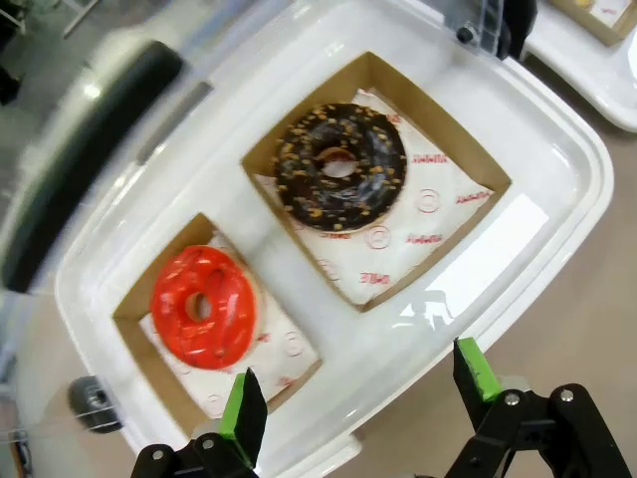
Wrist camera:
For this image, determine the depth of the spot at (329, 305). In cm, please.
From where the picture was taken, the spot at (329, 305) is about 25.1 cm away.

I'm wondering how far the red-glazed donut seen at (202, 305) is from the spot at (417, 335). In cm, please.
A string stretched from the spot at (417, 335) to the red-glazed donut seen at (202, 305) would measure 16.0 cm.

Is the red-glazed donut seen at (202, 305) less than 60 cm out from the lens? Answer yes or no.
Yes.

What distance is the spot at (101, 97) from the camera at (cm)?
From the look of it, the spot at (101, 97) is 7.3 cm from the camera.

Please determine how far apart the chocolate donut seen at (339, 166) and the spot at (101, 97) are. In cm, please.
A string stretched from the chocolate donut seen at (339, 166) to the spot at (101, 97) would measure 19.5 cm.

